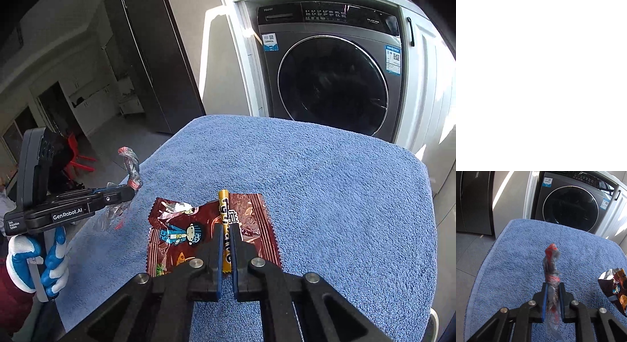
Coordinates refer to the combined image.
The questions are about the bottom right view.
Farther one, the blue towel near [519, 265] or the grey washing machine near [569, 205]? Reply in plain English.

Of the blue towel near [519, 265] and the grey washing machine near [569, 205], the one with the larger depth is the grey washing machine.

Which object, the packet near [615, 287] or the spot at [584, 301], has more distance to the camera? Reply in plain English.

Between the packet near [615, 287] and the spot at [584, 301], the more distant from the lens is the spot at [584, 301].

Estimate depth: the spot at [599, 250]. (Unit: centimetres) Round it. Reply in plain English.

The depth of the spot at [599, 250] is 31 cm.

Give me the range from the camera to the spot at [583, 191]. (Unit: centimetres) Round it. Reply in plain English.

The z-distance from the camera to the spot at [583, 191] is 53 cm.

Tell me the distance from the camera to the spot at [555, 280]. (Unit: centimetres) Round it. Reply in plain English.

The z-distance from the camera to the spot at [555, 280] is 12 cm.

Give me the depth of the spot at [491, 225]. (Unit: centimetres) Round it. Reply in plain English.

The camera is separated from the spot at [491, 225] by 87 cm.

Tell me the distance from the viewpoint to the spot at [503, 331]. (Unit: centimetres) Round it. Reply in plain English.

Along the camera's viewing axis, the spot at [503, 331] is 5 cm out.

